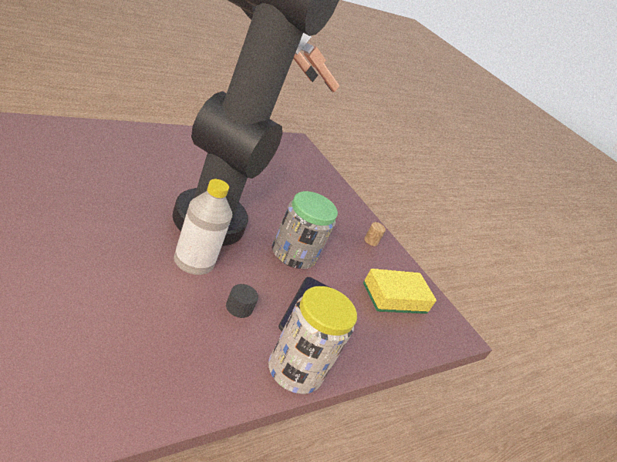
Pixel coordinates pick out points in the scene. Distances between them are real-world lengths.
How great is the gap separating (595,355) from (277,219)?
1.788 metres

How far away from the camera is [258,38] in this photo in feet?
2.524

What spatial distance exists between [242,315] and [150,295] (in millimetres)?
139

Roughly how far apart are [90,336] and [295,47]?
1.611 ft

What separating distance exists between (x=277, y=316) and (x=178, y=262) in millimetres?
179

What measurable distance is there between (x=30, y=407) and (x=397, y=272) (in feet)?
2.099

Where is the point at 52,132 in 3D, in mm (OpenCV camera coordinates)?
(-486, -188, 1029)

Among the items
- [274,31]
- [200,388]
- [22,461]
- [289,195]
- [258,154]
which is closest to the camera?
[22,461]

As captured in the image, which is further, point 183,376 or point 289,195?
point 289,195

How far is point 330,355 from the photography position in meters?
0.711

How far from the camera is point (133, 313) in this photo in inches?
30.02

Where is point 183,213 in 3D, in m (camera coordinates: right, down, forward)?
(-0.212, -0.030, 0.923)

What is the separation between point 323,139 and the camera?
2.924 metres

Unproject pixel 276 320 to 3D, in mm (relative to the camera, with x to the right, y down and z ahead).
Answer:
(-50, 141, 854)

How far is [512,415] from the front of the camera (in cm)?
178.1

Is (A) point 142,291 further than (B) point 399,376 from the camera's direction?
No

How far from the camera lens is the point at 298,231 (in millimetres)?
924

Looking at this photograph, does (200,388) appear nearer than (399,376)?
Yes

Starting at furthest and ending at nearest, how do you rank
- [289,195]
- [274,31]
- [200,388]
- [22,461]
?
1. [289,195]
2. [274,31]
3. [200,388]
4. [22,461]

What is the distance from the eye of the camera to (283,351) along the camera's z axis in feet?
2.400

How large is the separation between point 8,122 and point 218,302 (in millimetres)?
545

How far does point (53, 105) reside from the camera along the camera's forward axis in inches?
87.77

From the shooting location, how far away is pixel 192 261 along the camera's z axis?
852 mm
